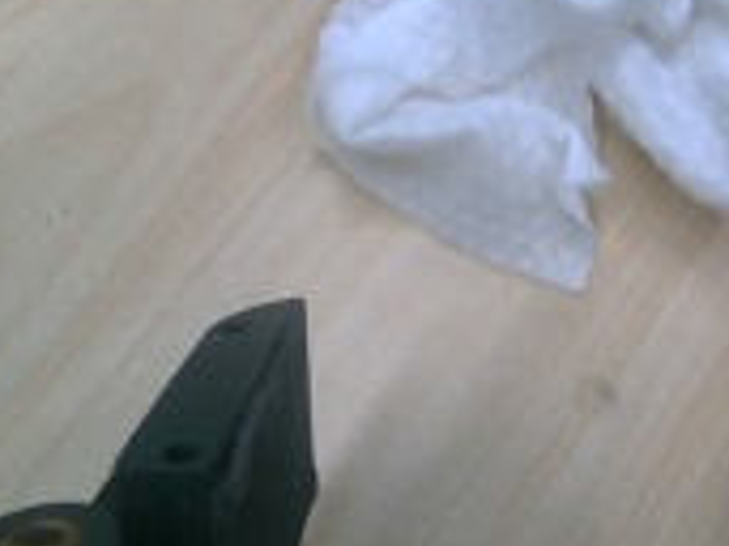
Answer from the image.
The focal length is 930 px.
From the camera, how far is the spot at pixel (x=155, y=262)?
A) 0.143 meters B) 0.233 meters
A

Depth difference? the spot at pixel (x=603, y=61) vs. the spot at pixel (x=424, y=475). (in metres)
0.023 meters

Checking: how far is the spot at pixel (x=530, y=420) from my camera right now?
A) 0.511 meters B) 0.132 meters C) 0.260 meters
B

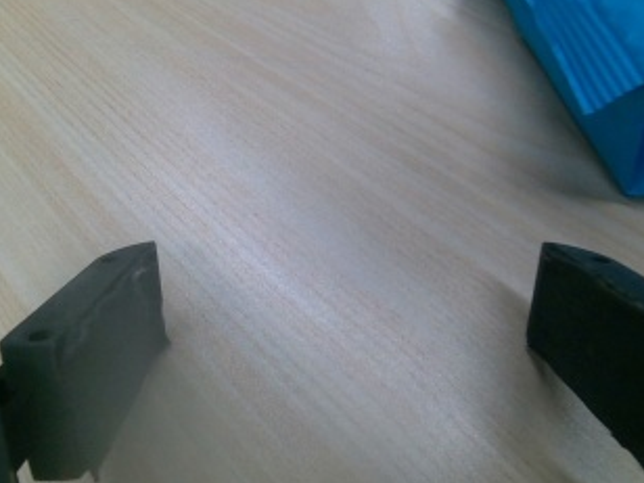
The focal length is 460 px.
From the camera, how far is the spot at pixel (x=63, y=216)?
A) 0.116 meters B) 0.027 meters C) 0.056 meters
A

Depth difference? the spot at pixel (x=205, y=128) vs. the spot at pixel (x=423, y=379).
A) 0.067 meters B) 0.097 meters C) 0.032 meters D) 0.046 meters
C

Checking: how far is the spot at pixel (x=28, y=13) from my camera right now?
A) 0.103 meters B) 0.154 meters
B

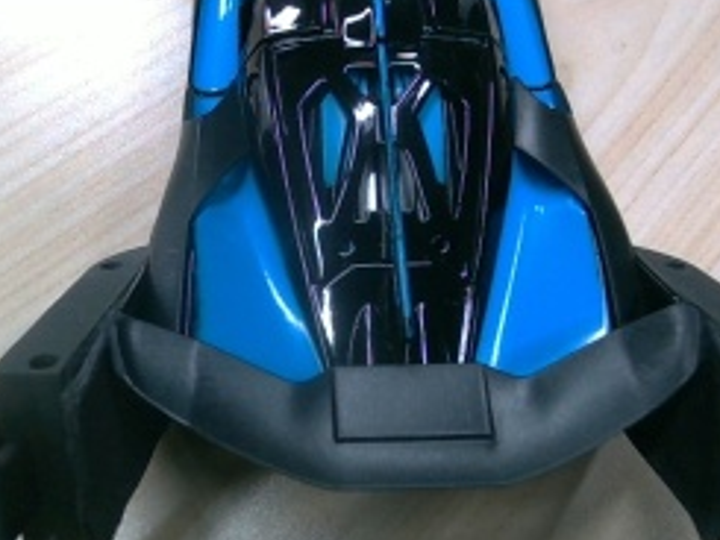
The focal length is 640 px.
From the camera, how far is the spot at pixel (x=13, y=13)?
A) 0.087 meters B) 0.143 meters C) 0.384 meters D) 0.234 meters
B

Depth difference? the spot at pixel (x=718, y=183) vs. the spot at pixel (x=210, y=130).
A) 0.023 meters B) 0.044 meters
B

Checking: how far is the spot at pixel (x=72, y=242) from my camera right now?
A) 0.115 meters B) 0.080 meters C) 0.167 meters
A

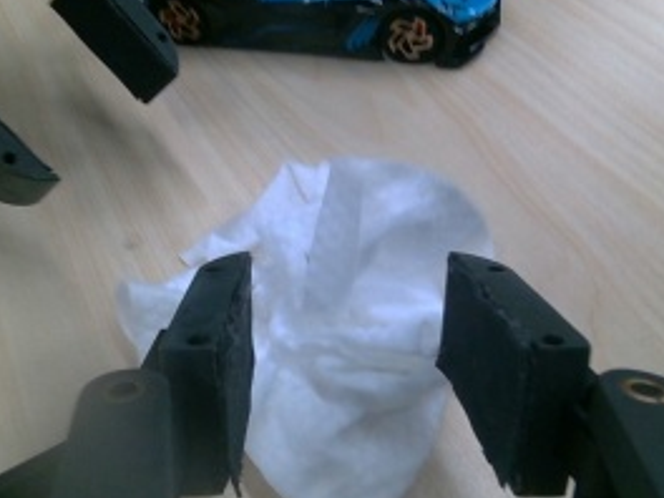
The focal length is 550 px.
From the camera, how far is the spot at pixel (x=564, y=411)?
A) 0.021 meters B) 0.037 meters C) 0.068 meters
C

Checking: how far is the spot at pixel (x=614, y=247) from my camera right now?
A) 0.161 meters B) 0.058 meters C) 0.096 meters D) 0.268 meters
A

